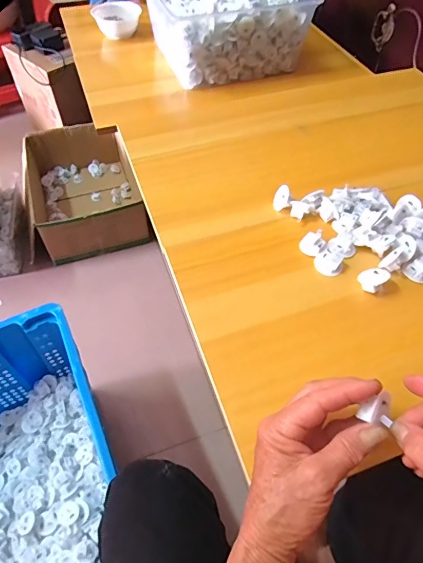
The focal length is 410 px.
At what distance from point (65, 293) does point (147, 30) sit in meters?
0.717

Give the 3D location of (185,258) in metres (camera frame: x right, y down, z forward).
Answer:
(-0.031, -0.028, 0.483)

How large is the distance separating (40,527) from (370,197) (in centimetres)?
70.5

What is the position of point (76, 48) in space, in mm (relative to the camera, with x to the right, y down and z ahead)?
(-317, -548, 936)

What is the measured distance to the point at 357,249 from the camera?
49.1 centimetres

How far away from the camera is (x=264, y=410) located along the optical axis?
0.383 metres

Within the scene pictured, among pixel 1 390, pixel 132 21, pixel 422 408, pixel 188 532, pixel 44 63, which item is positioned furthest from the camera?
pixel 44 63

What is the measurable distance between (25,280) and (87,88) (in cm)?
57.1

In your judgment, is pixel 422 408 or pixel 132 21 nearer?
pixel 422 408

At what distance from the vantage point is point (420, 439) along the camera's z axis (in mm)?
287

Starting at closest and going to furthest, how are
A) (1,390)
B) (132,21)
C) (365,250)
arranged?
(365,250), (1,390), (132,21)

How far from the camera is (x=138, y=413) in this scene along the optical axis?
918 millimetres

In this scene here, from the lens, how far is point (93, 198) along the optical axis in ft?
4.365

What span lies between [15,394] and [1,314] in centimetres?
33.0

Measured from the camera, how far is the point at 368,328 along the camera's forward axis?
17.06 inches

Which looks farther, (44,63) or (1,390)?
(44,63)

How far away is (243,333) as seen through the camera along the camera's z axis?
42.6 centimetres

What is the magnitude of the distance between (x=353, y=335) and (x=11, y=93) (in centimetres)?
169.0

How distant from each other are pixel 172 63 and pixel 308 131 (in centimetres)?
38.5

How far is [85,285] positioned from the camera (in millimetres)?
1133

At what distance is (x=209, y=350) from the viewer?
416 mm

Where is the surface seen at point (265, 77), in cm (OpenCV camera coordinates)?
(11.4, -43.0, 83.8)

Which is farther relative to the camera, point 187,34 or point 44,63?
point 44,63
